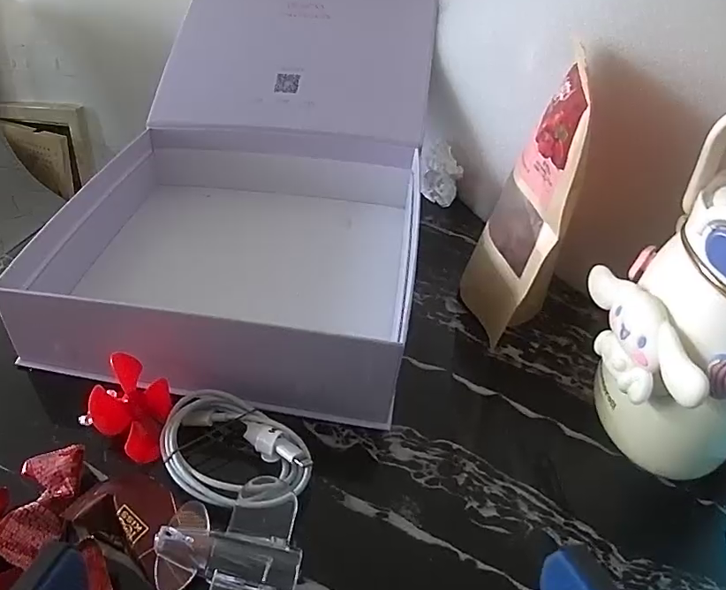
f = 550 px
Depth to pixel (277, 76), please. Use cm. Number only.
41.7
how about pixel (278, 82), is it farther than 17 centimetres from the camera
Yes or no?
yes
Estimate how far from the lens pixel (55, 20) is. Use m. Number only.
0.782
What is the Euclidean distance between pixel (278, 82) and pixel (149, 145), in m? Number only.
0.117
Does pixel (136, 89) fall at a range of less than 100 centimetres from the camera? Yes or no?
yes
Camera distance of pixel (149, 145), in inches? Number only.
16.4
